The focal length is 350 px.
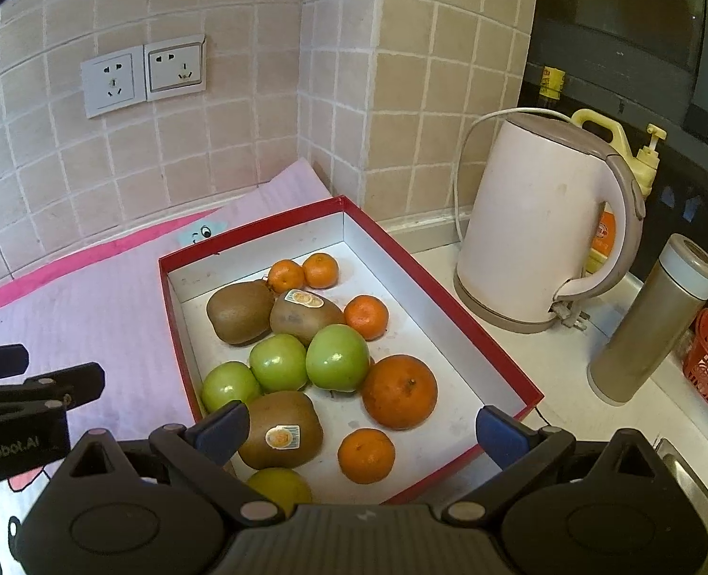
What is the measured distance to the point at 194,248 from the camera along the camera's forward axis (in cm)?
34.2

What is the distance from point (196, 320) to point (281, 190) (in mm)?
224

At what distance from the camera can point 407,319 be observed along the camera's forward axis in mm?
351

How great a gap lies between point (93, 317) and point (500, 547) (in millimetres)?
454

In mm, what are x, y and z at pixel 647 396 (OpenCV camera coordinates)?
(372, 128, 318)

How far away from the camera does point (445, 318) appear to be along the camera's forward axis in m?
0.304

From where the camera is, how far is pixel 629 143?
0.333 meters

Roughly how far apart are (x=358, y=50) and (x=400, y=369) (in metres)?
0.338

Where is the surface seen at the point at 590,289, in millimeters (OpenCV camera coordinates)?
(239, -4, 303)

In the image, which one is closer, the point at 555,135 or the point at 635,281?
the point at 555,135

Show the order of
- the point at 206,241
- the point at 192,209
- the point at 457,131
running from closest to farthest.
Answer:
the point at 206,241 < the point at 457,131 < the point at 192,209

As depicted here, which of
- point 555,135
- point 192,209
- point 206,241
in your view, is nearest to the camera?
point 555,135

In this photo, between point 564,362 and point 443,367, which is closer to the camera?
point 443,367

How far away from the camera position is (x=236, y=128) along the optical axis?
46.9 centimetres

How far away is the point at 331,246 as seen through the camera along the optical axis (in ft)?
1.412

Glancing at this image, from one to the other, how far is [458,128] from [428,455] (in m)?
0.395

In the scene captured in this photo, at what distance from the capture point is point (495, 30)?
0.344m

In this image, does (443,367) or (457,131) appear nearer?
(443,367)

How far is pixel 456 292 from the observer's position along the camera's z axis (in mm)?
445

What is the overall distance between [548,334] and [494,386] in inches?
7.21

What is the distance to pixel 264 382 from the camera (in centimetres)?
26.5

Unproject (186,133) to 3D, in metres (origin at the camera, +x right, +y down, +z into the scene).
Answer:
(-0.238, -0.226, 0.433)

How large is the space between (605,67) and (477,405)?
0.478 meters
